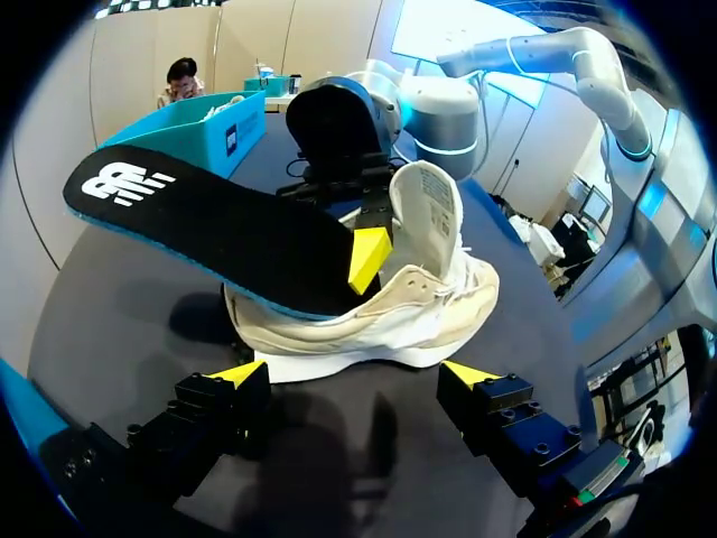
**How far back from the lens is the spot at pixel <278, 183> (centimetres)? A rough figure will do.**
39

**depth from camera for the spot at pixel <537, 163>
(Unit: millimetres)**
1758

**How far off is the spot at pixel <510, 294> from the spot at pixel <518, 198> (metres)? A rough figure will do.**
2.56

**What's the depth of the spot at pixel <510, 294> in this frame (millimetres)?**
326

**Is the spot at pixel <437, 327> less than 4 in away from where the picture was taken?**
no

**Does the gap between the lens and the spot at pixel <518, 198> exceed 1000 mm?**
yes

